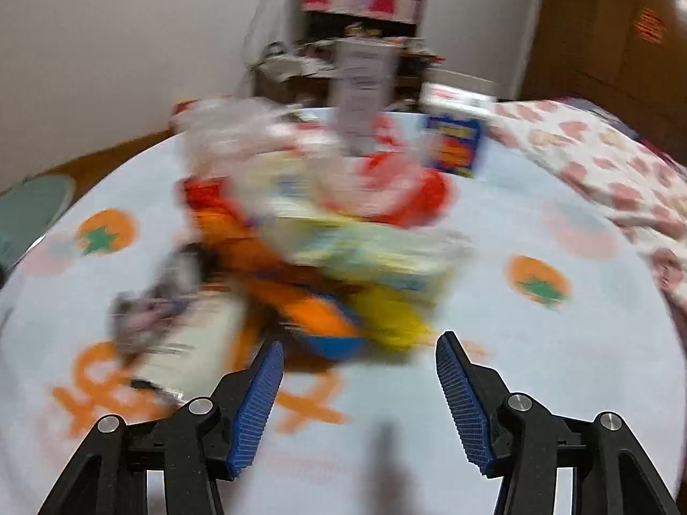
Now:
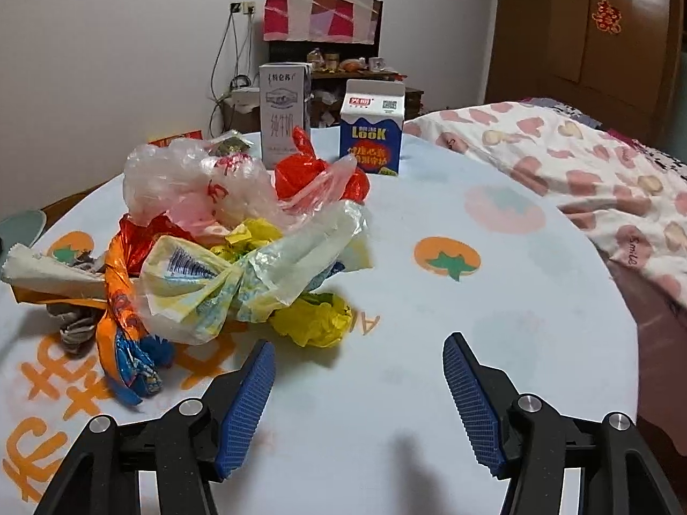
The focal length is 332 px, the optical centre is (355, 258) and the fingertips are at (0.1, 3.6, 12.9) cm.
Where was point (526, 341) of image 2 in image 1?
[605, 376]
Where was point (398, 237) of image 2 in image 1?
[485, 249]
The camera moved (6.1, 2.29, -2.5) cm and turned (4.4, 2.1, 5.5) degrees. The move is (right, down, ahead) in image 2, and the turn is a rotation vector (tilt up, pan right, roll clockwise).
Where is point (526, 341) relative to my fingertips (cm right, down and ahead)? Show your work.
Same point in image 1: (605, 376)
Lens distortion: too large to triangulate
Depth by eye ≈ 18.8 cm
Right of the camera ≈ 11.0 cm
Down from the camera ≈ 5.3 cm
Offset = (right, down, depth) - fingertips = (11.0, 5.3, 18.8) - (0.1, 3.6, 12.9) = (10.9, 1.7, 5.9) cm
Between the fingers? no
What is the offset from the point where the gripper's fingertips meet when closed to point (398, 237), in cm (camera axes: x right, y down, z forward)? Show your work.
Same point in image 1: (485, 249)
Lens distortion: too large to triangulate
Depth by eye ≈ 27.7 cm
Right of the camera = (x - centre x) · depth / focal length = (398 - 355) · 27.7 / 332 = 3.6 cm
Down from the camera = (y - centre y) · depth / focal length = (237 - 258) · 27.7 / 332 = -1.8 cm
Offset = (right, down, depth) - fingertips = (3.6, -1.8, 27.7) - (0.1, 3.6, 12.9) = (3.5, -5.4, 14.8) cm
Between the fingers? no
